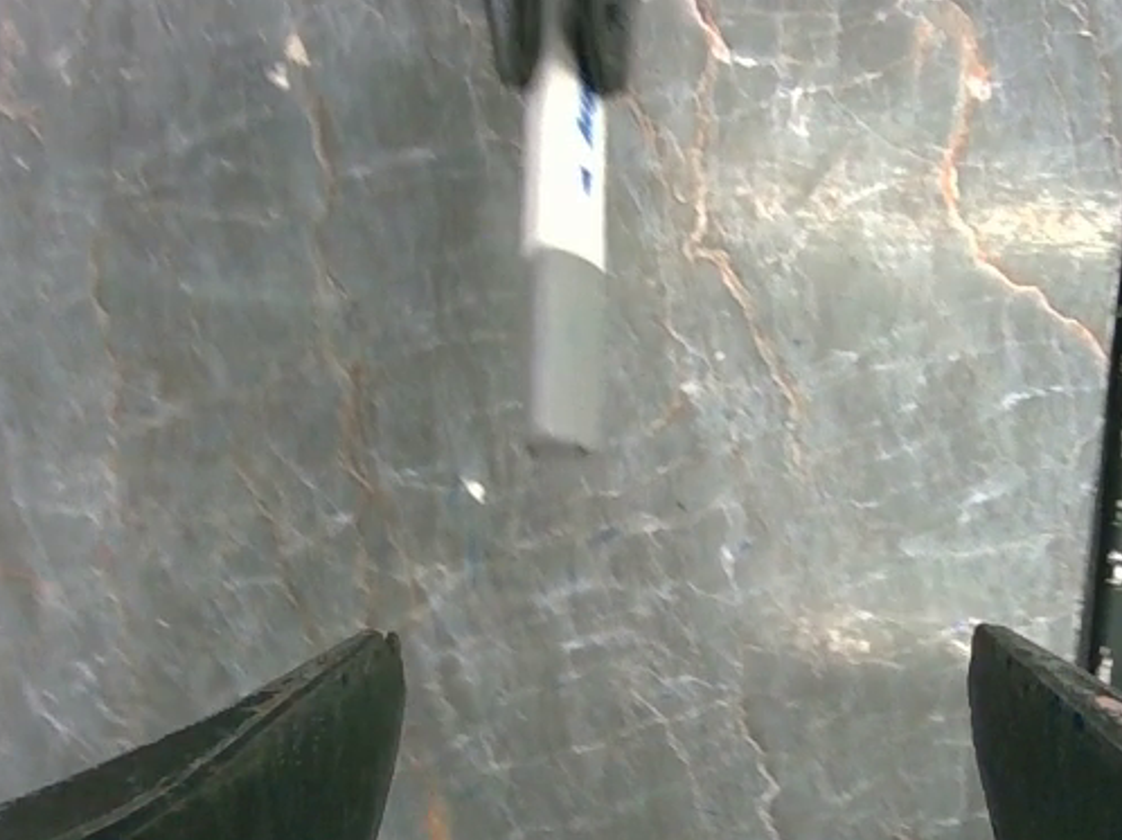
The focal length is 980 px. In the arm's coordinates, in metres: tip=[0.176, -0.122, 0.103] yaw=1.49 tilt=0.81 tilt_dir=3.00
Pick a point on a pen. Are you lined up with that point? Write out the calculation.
Pen: pixel (566, 237)
Going straight down, the gripper lands at: (664, 575)
Gap right in the picture ≈ -0.017 m
Gap up in the picture ≈ 0.063 m
Picture right, in the arm's axes = (cos(yaw), sin(yaw)) = (cos(1.49), sin(1.49)) = (0.081, 0.997)
Picture up, in the arm's axes = (-sin(yaw), cos(yaw)) = (-0.997, 0.081)
Move = gap right · picture right + gap up · picture up = -0.017 · (0.081, 0.997) + 0.063 · (-0.997, 0.081) = (-0.064, -0.012) m
Goal = tip + move = (0.176, -0.122) + (-0.064, -0.012) = (0.112, -0.134) m
Distance to move = √((-0.064)² + (-0.012)²) = 0.065 m
Lined up (within 0.02 m)? 0.065 ≥ 0.02, so no
